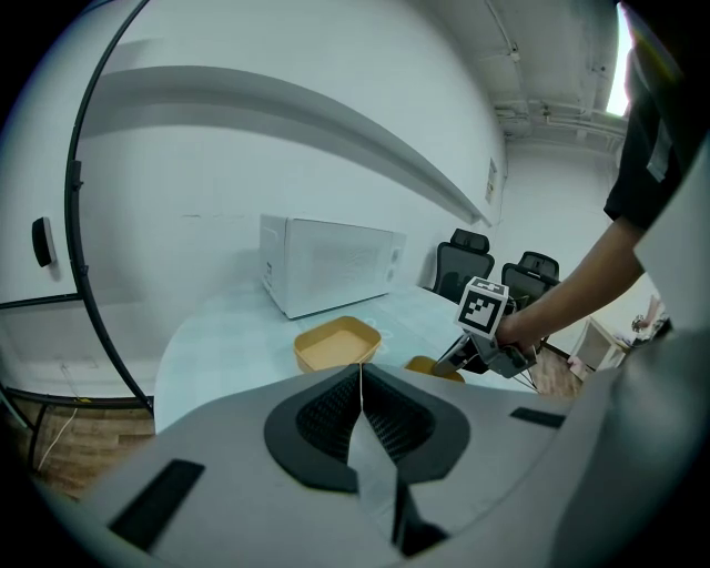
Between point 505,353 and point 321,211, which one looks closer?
point 505,353

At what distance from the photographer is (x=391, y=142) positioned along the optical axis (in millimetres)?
727

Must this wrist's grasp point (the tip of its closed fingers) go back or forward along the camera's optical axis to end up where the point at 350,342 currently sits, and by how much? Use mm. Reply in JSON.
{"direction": "forward", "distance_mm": 266}

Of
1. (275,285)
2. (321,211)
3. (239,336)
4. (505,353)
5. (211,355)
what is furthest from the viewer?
(321,211)

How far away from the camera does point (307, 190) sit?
26.75 inches

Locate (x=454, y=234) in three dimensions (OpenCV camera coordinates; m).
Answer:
(0.845, -0.416, 1.301)

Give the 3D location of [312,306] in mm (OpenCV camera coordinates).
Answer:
(-118, 65, 437)

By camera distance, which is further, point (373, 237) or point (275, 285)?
point (373, 237)

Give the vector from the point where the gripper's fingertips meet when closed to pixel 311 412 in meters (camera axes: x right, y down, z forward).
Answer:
(-0.027, 0.000, -0.052)

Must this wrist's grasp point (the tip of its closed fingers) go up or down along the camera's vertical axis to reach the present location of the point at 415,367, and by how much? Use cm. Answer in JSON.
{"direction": "down", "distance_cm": 11.9}

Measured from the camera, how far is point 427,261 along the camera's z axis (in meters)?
1.515

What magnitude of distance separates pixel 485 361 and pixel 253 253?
803 mm

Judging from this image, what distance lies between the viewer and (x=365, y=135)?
0.700m

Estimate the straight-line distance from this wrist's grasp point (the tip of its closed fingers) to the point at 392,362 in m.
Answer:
0.272

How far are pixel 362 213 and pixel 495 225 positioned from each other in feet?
8.793

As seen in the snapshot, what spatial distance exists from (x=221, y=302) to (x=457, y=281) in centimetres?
157.4

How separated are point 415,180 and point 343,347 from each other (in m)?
1.207

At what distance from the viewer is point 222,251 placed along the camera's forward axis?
56.0 cm

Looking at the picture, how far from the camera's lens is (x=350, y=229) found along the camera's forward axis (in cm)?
42.2

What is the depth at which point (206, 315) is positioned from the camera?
13.81 inches

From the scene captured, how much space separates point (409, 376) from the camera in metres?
0.083

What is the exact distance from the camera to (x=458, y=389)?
0.062 m

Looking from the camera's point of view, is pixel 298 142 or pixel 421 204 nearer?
pixel 298 142

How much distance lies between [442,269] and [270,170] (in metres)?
1.402

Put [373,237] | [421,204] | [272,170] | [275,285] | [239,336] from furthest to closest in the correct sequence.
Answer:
[421,204], [272,170], [373,237], [275,285], [239,336]

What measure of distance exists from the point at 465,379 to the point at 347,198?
0.879 m

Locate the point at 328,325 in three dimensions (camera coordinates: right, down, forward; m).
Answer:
(-0.062, 0.097, 0.368)
